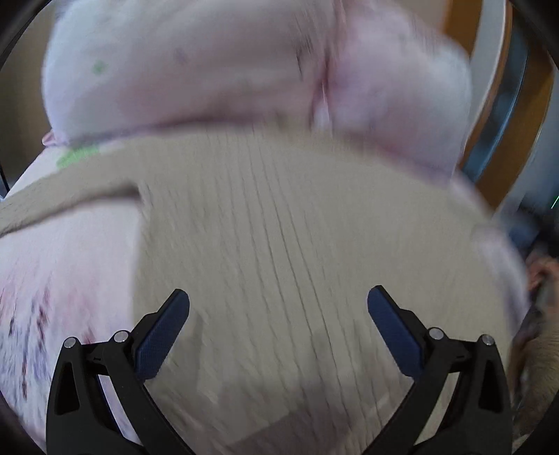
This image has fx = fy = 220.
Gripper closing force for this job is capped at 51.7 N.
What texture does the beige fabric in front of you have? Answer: Faint vertical ribbed lines
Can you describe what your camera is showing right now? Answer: A beige sleeveless-looking garment is spread out on a pale surface with white pillows behind it, and two black gripper fingers reach in from the bottom of the view.
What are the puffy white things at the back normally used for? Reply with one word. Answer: Sleeping
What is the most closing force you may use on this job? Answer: I may use at most 51.7 N of closing force.
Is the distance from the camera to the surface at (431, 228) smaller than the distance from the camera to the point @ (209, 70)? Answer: No.
